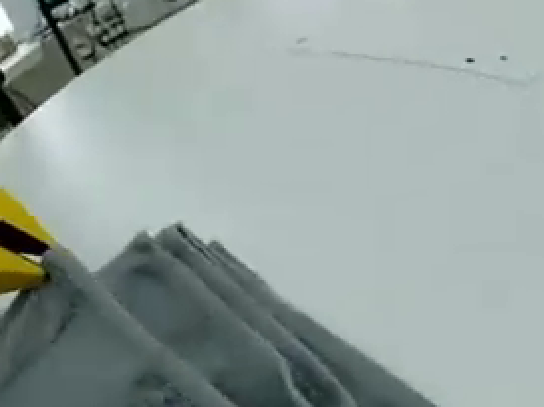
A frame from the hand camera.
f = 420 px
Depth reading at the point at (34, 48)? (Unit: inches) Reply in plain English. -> Approximately 73.2 in.
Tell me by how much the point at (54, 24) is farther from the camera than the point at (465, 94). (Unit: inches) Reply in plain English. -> The point at (54, 24) sits 53.8 in further back.
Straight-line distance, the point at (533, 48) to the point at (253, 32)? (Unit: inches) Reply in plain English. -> Close to 14.1 in.
